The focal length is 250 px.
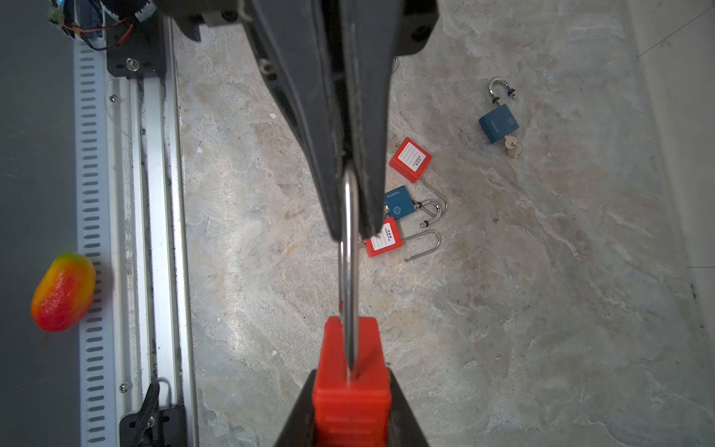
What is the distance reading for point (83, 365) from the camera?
31.1 cm

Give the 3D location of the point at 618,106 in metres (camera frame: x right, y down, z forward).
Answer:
(0.428, -0.198, 0.394)

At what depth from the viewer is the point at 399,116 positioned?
14.63 inches

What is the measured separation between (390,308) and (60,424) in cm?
42.9

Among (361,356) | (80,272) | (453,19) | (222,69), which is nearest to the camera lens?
(361,356)

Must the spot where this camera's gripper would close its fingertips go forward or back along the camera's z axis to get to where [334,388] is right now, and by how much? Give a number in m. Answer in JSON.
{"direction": "back", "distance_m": 0.028}

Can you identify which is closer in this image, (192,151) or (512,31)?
(192,151)

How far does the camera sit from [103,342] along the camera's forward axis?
31.4 centimetres

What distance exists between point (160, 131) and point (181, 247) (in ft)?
0.509

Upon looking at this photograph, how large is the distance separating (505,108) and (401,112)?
151 mm

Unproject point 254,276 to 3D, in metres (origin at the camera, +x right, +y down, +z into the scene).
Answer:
(-0.121, 0.045, 0.338)

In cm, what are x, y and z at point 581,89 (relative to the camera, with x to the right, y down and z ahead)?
(37.0, -22.2, 39.3)

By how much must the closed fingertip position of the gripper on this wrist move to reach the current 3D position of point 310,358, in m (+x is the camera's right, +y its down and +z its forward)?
(-0.044, 0.094, 0.238)

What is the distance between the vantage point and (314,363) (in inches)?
13.05

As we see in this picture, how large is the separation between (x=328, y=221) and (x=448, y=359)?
34.8 centimetres

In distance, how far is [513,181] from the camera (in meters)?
0.372

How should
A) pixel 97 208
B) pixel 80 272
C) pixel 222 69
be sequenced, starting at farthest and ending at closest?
1. pixel 222 69
2. pixel 97 208
3. pixel 80 272

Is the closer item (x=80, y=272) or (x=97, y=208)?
(x=80, y=272)

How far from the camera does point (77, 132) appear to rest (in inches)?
13.27

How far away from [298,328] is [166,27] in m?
0.441

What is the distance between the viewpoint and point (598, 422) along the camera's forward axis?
34.6cm

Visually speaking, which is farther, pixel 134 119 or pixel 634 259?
pixel 634 259

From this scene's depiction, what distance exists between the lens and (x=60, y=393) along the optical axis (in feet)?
1.005

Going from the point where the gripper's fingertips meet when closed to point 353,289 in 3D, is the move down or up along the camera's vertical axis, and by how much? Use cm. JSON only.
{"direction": "up", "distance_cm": 3.9}

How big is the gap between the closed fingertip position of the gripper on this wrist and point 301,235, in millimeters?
265

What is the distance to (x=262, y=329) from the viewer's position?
1.090 feet

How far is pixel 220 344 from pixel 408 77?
17.45 inches
